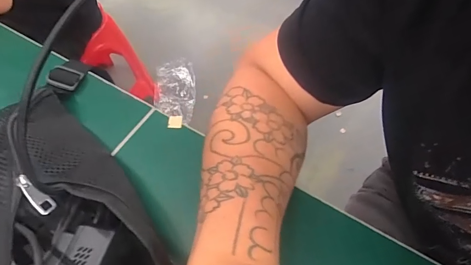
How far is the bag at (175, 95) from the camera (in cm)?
132.3
